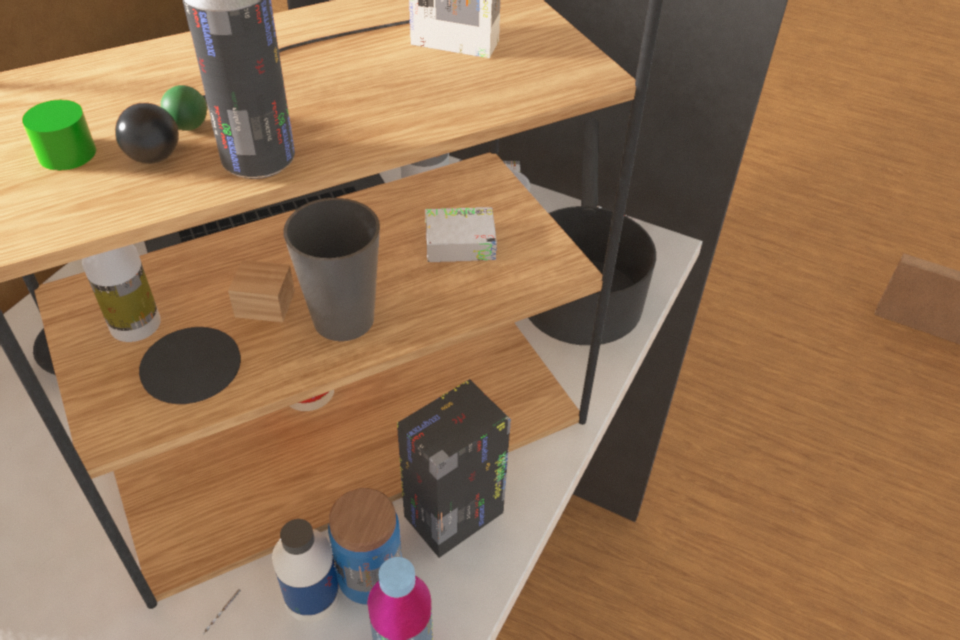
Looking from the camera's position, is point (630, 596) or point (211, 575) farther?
point (630, 596)

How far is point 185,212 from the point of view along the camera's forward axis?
0.60 metres

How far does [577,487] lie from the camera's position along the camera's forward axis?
2003 millimetres

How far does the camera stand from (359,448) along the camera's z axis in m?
1.01

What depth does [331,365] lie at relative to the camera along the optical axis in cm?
80.3

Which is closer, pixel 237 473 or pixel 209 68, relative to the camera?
pixel 209 68

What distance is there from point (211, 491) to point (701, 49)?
2.734 ft

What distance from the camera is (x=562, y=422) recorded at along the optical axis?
3.418 feet

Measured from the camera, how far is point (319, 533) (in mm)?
843

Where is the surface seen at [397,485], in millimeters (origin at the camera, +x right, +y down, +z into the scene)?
(-91, 183, 977)

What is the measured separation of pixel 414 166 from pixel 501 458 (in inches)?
20.53

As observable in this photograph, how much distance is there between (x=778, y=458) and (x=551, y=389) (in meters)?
1.24

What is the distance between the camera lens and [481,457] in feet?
2.80

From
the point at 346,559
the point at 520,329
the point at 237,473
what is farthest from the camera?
the point at 520,329

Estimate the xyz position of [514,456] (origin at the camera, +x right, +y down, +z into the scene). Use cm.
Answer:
(4.0, 15.8, 102.1)

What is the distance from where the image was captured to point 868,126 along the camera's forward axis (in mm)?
3082

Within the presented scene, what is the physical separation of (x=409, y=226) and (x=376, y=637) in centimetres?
41.1
